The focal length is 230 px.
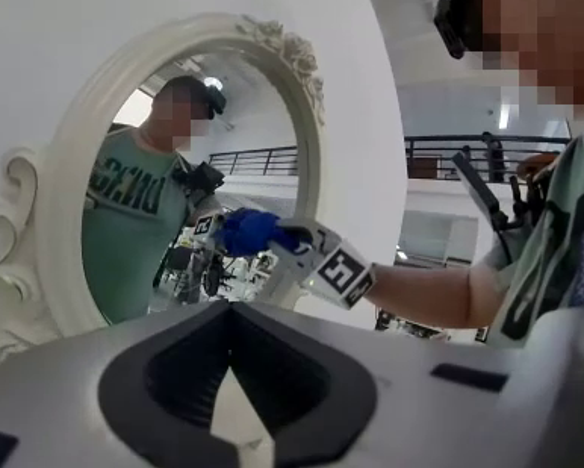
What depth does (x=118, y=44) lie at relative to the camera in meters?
0.18

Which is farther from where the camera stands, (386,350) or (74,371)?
(386,350)

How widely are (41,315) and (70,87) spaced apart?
0.28 meters

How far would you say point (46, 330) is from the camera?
16.7cm

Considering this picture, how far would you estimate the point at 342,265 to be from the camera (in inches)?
13.45

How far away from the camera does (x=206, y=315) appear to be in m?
0.09

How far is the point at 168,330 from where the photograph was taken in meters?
0.07

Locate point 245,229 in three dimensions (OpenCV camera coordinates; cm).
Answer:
(-8.4, -0.7, 42.0)

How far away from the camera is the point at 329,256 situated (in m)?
0.36

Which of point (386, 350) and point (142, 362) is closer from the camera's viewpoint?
point (142, 362)

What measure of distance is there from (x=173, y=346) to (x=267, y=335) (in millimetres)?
35

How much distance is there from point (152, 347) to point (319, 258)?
1.038 feet

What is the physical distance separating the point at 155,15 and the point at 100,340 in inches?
16.10

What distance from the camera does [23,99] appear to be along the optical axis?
4.28 inches

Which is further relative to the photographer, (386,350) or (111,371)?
(386,350)

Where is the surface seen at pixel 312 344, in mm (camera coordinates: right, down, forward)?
(8, 38, 79)

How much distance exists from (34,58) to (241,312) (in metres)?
0.34

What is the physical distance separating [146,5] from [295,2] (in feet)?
1.60

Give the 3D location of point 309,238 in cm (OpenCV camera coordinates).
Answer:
(3.0, 0.8, 40.6)

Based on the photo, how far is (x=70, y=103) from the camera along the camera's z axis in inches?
6.06

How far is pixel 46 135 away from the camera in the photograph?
0.468ft
